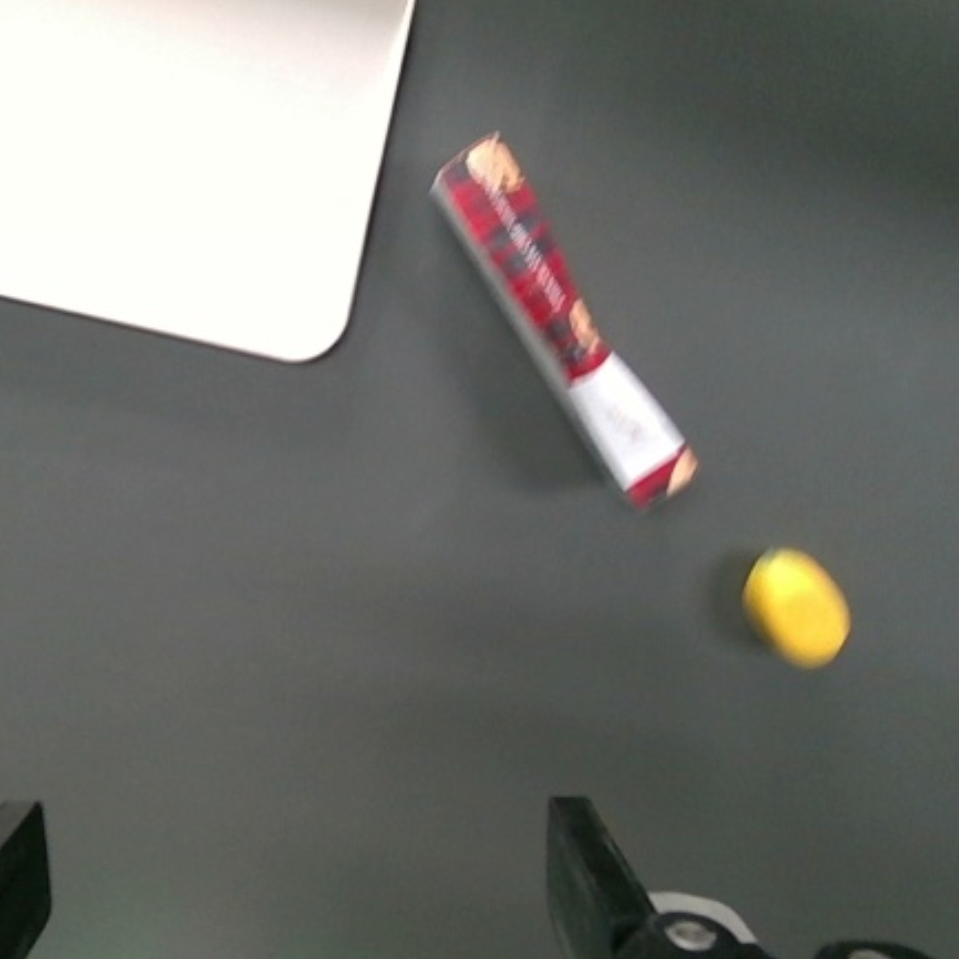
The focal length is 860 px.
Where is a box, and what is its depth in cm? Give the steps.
Pixel: (559, 317)
Endpoints: (458, 155), (667, 492)
Apparent size = √((667 − 458)² + (492 − 155)²) = 397 px
Actual size ≈ 23.7 cm
Depth = focal length × actual size / apparent size = 860 × 23.7 / 397 = 51.3 cm
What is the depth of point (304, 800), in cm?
63.3
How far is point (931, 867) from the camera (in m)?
0.639
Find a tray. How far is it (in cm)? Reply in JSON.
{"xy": [85, 151], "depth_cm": 54.3}
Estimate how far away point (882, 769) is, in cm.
62.3
